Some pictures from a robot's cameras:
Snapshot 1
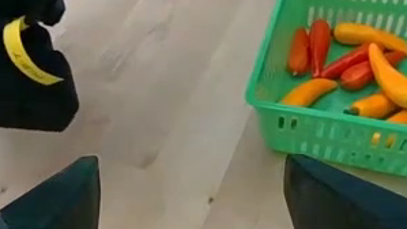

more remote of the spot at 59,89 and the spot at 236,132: the spot at 236,132
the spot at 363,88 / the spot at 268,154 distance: 8.6 cm
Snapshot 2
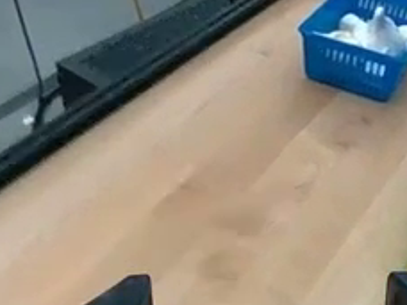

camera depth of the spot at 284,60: 65.3 cm
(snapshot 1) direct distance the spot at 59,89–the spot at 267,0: 24.2 cm
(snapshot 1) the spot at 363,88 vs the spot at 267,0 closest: the spot at 363,88
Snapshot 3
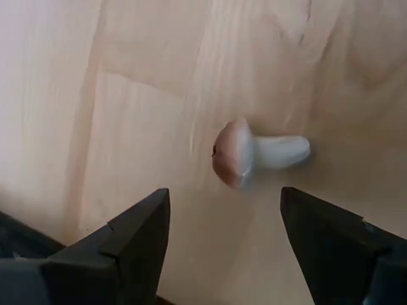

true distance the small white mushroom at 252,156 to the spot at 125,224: 5.5 cm
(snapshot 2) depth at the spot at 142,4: 267.6 cm
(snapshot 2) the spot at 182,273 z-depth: 41.5 cm
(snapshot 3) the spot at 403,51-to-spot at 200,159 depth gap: 3.6 cm
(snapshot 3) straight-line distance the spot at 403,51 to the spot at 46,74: 16.1 cm
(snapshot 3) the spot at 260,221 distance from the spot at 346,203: 3.8 cm
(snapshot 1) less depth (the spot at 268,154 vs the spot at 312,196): the spot at 312,196
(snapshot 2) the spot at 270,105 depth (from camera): 58.1 cm
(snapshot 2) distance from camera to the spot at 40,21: 253.2 cm
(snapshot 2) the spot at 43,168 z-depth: 50.0 cm
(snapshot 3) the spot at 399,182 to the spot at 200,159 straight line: 8.2 cm
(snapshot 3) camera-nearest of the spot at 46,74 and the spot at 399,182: the spot at 399,182
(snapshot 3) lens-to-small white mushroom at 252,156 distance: 10.7 cm
